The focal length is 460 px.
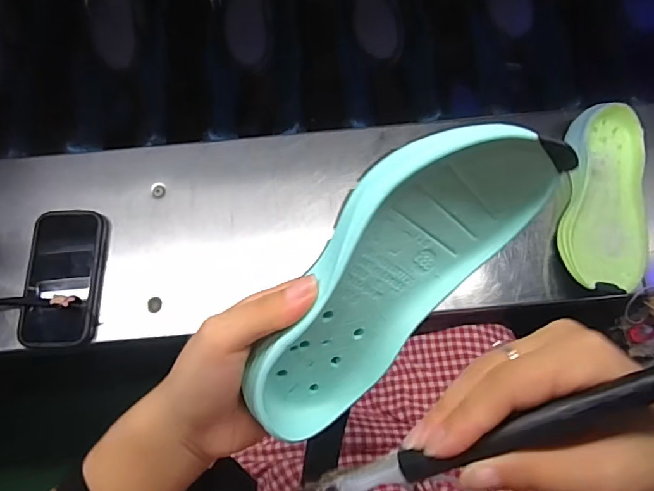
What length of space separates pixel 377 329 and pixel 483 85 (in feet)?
1.79

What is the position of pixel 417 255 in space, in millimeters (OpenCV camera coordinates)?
(48, 5, 244)

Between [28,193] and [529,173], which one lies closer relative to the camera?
[529,173]

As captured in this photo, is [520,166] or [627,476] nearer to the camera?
[627,476]

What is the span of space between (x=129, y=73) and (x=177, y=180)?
0.23 metres

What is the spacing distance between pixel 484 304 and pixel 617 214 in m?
0.18

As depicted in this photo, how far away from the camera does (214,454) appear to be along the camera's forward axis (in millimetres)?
243

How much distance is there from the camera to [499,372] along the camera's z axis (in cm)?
18.8

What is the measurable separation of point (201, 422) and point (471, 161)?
0.18 meters

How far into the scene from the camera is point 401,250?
239 millimetres

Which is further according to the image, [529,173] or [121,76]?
[121,76]

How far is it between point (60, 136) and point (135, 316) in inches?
11.92

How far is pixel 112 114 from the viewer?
66.3cm

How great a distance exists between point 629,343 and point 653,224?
146 mm

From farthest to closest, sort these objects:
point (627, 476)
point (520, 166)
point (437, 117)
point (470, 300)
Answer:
point (437, 117) → point (470, 300) → point (520, 166) → point (627, 476)

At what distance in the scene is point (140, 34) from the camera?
676mm

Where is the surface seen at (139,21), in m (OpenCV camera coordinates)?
(-0.273, -0.327, 0.676)

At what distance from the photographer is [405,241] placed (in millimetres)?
238

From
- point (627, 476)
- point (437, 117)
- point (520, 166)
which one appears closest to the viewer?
point (627, 476)

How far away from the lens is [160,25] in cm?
68.6

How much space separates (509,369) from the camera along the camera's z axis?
187 mm

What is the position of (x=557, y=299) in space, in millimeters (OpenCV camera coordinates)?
(261, 61, 525)

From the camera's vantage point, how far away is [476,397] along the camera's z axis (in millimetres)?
187
